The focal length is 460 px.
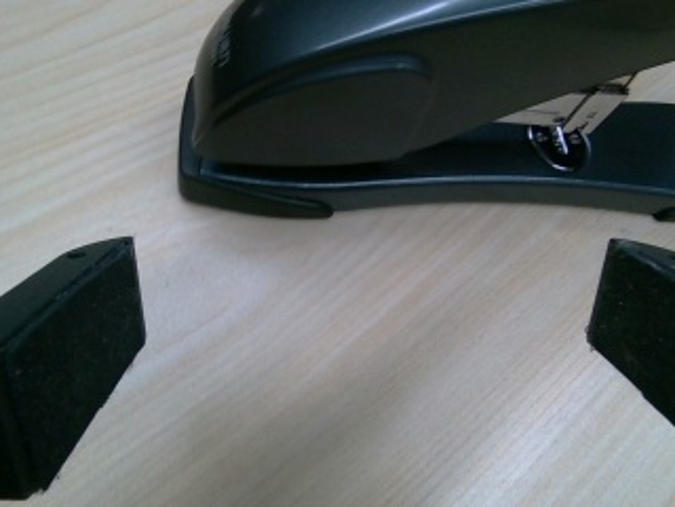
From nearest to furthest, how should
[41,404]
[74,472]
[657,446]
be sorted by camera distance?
[41,404]
[74,472]
[657,446]

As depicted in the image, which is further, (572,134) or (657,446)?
(572,134)

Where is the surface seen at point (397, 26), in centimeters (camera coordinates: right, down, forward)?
(1.4, -5.3, 10.6)

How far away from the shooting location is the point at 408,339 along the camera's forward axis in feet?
0.479

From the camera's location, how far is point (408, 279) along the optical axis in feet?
0.508

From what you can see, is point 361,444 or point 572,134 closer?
point 361,444

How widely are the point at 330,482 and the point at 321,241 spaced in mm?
74

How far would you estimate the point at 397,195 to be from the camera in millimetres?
161

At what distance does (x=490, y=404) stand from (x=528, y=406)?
13 millimetres

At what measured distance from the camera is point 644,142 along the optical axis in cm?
17.9

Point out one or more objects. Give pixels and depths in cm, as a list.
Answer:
- stapler [477, 104]: 13.0 cm

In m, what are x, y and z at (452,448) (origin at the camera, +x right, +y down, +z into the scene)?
(0.034, 0.057, 0.134)

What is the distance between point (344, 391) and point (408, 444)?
0.023m

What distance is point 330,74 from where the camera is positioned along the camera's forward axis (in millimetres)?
113

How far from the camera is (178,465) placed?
0.121 m

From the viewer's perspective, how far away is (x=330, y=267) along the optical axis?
153mm

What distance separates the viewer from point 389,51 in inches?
4.33

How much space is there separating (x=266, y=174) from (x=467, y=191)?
0.233ft
